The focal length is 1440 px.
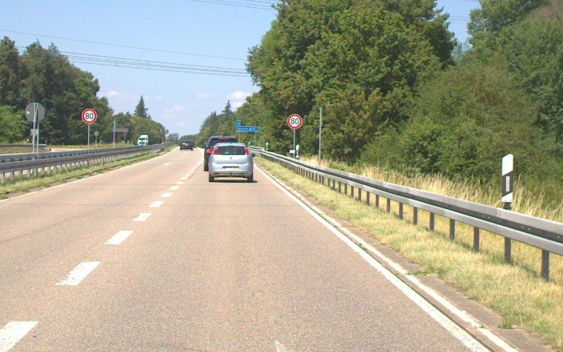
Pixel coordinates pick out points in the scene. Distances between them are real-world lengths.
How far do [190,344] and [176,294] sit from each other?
366 centimetres

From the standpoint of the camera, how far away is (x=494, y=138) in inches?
1744

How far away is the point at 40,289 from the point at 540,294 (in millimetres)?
5051

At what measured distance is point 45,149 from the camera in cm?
5422

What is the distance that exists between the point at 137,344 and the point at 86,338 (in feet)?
1.78

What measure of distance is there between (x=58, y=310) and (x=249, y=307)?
174 cm

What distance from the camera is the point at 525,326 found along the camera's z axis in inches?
481

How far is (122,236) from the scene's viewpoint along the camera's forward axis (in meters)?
22.6

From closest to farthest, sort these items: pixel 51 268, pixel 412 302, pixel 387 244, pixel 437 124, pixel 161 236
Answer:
pixel 412 302 < pixel 51 268 < pixel 387 244 < pixel 161 236 < pixel 437 124

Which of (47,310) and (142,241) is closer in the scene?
(47,310)

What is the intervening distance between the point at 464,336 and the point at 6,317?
392 cm

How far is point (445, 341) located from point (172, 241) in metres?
11.0

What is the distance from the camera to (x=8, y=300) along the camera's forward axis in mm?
13820

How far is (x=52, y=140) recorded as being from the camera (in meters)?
53.1

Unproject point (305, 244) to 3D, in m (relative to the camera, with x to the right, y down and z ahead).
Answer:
(0.35, 1.02, 21.74)

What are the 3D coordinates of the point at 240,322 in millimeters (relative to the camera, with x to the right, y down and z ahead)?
(-349, 1228, 12219)

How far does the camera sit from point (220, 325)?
12.1 meters

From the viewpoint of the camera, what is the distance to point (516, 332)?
462 inches

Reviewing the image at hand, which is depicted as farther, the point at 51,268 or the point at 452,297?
the point at 51,268

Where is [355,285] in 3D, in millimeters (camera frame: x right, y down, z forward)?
(793, 1168, 15573)

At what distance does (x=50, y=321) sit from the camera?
12177 millimetres

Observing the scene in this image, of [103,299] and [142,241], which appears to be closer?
[103,299]

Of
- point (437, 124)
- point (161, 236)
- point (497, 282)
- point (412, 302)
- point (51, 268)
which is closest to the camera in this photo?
point (412, 302)
